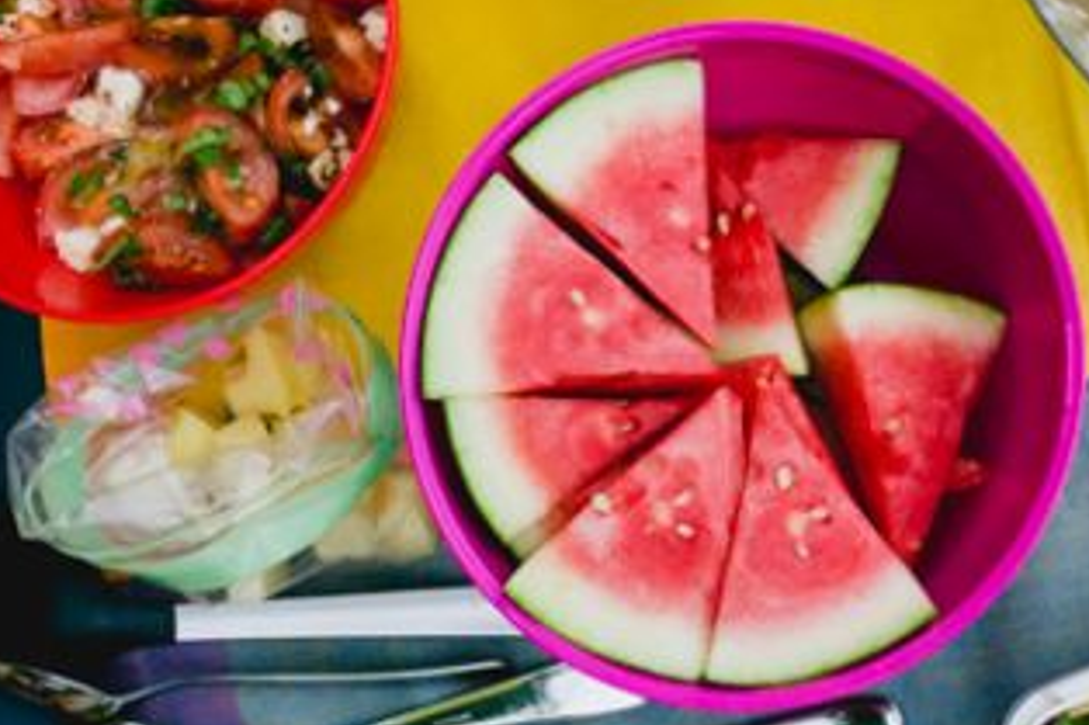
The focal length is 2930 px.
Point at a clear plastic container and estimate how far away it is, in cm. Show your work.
Position in the image: (209, 449)
Endpoints: (15, 515), (393, 383)
Size in pixels = √((393 - 15)² + (515 - 383)²) = 400 px
Real size ≈ 10.9 cm
Depth = focal length × real size / size in pixels = 2930 × 10.9 / 400 = 79.8 cm
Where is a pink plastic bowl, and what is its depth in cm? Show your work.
Position in the image: (917, 241)
Endpoints: (792, 705), (868, 46)
Size in pixels = √((868 - 792)² + (705 - 46)²) = 663 px
Real size ≈ 17.6 cm
Depth = focal length × real size / size in pixels = 2930 × 17.6 / 663 = 77.8 cm
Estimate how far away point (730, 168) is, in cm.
79.3
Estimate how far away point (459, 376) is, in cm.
75.5
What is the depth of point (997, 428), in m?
0.79
